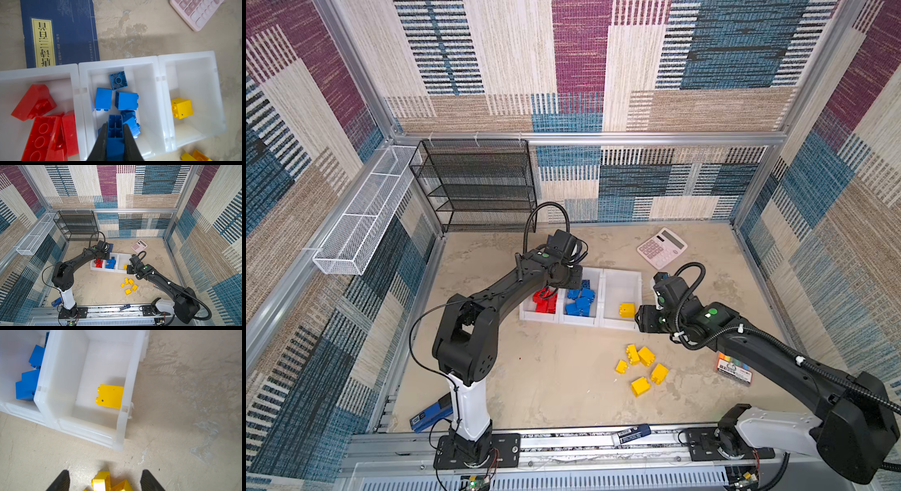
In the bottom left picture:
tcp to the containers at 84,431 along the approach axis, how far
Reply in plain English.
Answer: Estimated 9.2 centimeters.
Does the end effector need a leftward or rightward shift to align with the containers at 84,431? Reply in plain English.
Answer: left
